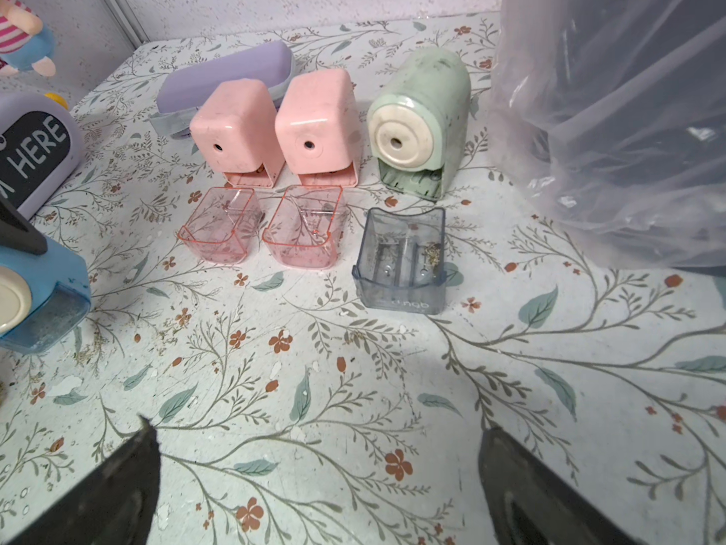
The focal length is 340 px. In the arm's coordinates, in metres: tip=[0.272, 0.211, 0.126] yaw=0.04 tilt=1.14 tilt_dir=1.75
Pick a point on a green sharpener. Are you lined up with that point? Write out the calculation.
Green sharpener: pixel (418, 121)
Spot straight below the gripper: (383, 494)
Gap right in the picture ≈ 0.051 m
Gap up in the picture ≈ 0.178 m
Picture right, in the arm's axes = (cos(yaw), sin(yaw)) = (cos(0.04), sin(0.04)) = (0.999, 0.040)
Picture up, in the arm's axes = (-sin(yaw), cos(yaw)) = (-0.040, 0.999)
Move = gap right · picture right + gap up · picture up = 0.051 · (0.999, 0.040) + 0.178 · (-0.040, 0.999) = (0.044, 0.180) m
New position = tip + move = (0.272, 0.211) + (0.044, 0.180) = (0.316, 0.391) m
Length of the move = √(0.044² + 0.180²) = 0.185 m
Lined up (within 0.02 m)? 0.185 ≥ 0.02, so no
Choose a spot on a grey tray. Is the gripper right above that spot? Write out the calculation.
Grey tray: pixel (399, 288)
Spot straight below the gripper: (383, 494)
Gap right in the picture ≈ 0.024 m
Gap up in the picture ≈ 0.098 m
Picture right, in the arm's axes = (cos(yaw), sin(yaw)) = (cos(0.04), sin(0.04)) = (0.999, 0.040)
Picture up, in the arm's axes = (-sin(yaw), cos(yaw)) = (-0.040, 0.999)
Move = gap right · picture right + gap up · picture up = 0.024 · (0.999, 0.040) + 0.098 · (-0.040, 0.999) = (0.020, 0.099) m
New position = tip + move = (0.272, 0.211) + (0.020, 0.099) = (0.292, 0.310) m
Length of the move = √(0.020² + 0.099²) = 0.101 m
Lined up (within 0.02 m)? 0.101 ≥ 0.02, so no
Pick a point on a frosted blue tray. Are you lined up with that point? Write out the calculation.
Frosted blue tray: pixel (46, 327)
Spot straight below the gripper: (383, 494)
Gap right in the picture ≈ -0.214 m
Gap up in the picture ≈ 0.087 m
Picture right, in the arm's axes = (cos(yaw), sin(yaw)) = (cos(0.04), sin(0.04)) = (0.999, 0.040)
Picture up, in the arm's axes = (-sin(yaw), cos(yaw)) = (-0.040, 0.999)
Move = gap right · picture right + gap up · picture up = -0.214 · (0.999, 0.040) + 0.087 · (-0.040, 0.999) = (-0.217, 0.078) m
New position = tip + move = (0.272, 0.211) + (-0.217, 0.078) = (0.055, 0.289) m
Length of the move = √((-0.217)² + 0.078²) = 0.231 m
Lined up (within 0.02 m)? 0.231 ≥ 0.02, so no
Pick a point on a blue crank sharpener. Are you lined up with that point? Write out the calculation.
Blue crank sharpener: pixel (1, 284)
Spot straight below the gripper: (383, 494)
Gap right in the picture ≈ -0.198 m
Gap up in the picture ≈ 0.089 m
Picture right, in the arm's axes = (cos(yaw), sin(yaw)) = (cos(0.04), sin(0.04)) = (0.999, 0.040)
Picture up, in the arm's axes = (-sin(yaw), cos(yaw)) = (-0.040, 0.999)
Move = gap right · picture right + gap up · picture up = -0.198 · (0.999, 0.040) + 0.089 · (-0.040, 0.999) = (-0.201, 0.081) m
New position = tip + move = (0.272, 0.211) + (-0.201, 0.081) = (0.071, 0.292) m
Length of the move = √((-0.201)² + 0.081²) = 0.217 m
Lined up (within 0.02 m)? 0.217 ≥ 0.02, so no
